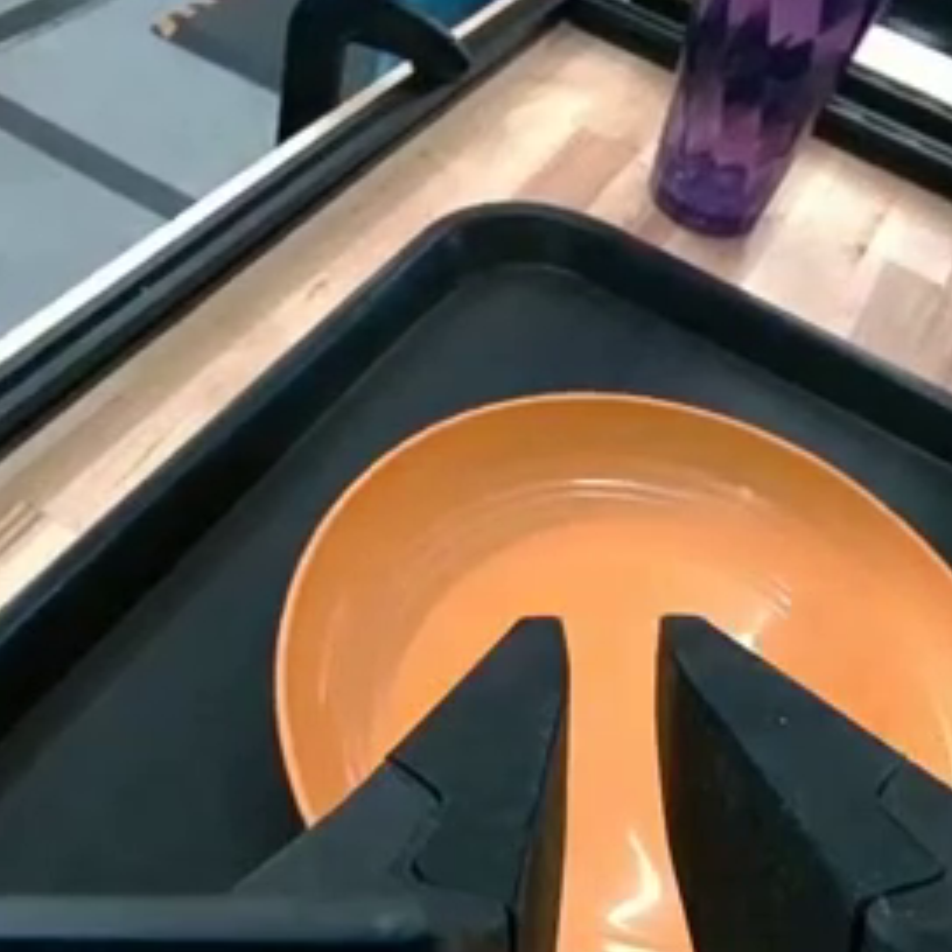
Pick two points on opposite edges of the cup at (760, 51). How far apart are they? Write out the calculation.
True size ≈ 7.5 cm
Endpoints: (686, 33), (843, 72)
Apparent size = √((843 − 686)² + (72 − 33)²) = 162 px
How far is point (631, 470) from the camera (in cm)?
43.4
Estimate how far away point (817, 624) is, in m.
0.42
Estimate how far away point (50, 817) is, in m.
0.32
